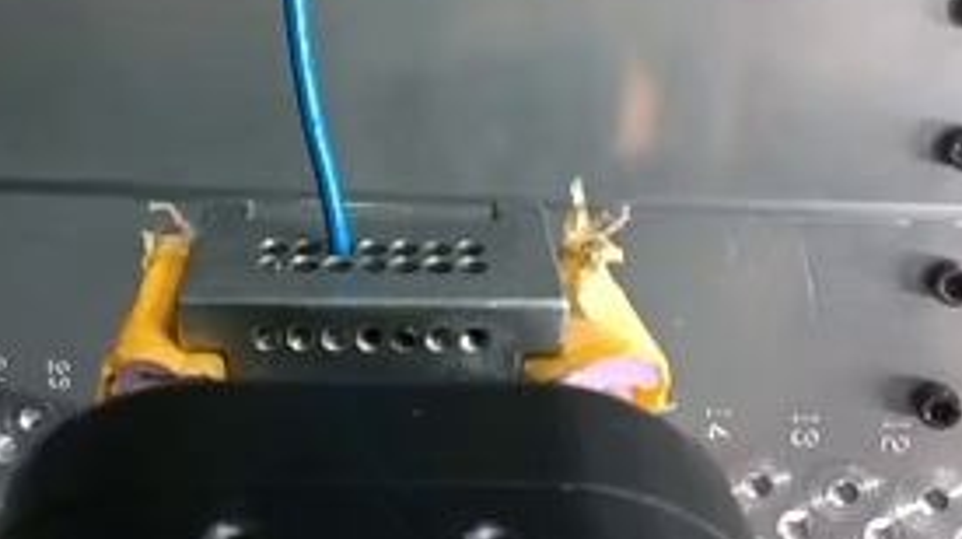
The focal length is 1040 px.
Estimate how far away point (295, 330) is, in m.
0.12
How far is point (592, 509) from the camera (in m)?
0.08
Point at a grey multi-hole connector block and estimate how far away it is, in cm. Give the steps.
Position in the image: (439, 306)
Endpoints: (183, 290), (561, 290)
Apparent size = 561 - 183 = 378 px
Actual size ≈ 4.2 cm
Distance = focal length × actual size / apparent size = 1040 × 4.2 / 378 = 11.6 cm
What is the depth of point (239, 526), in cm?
7.5
